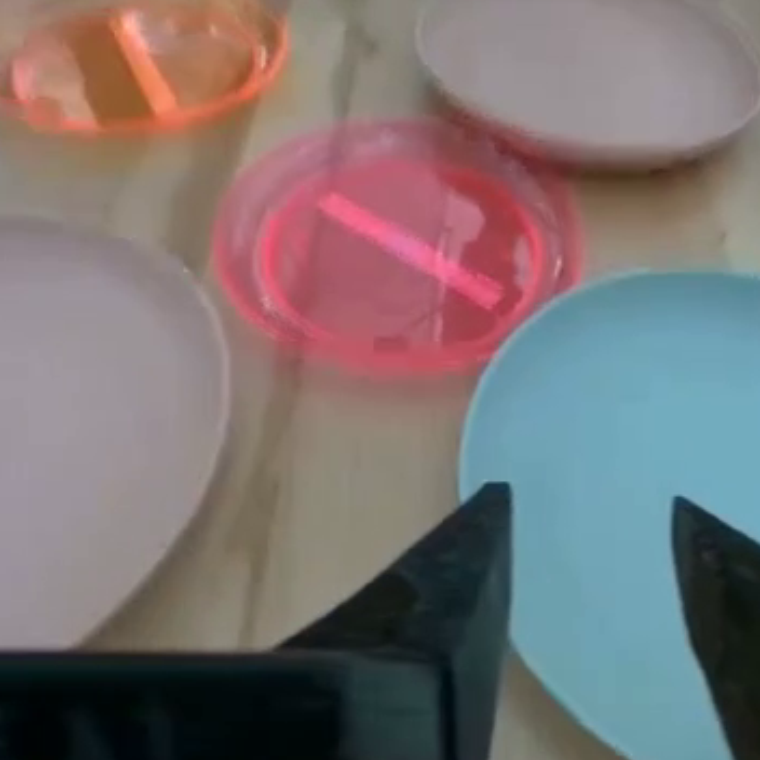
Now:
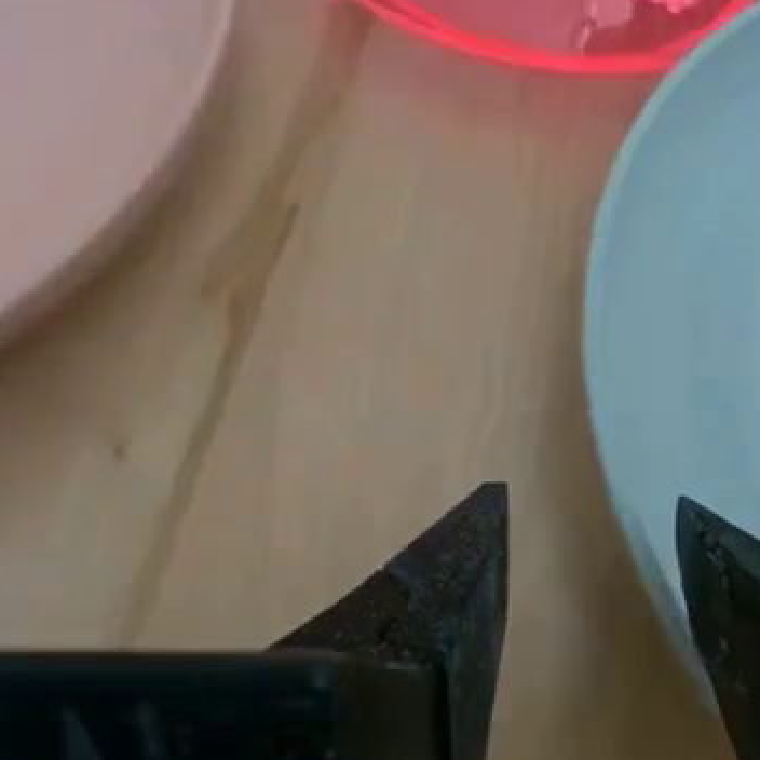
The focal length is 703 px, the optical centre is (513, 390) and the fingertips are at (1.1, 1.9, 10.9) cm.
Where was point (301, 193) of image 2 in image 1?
[279, 468]
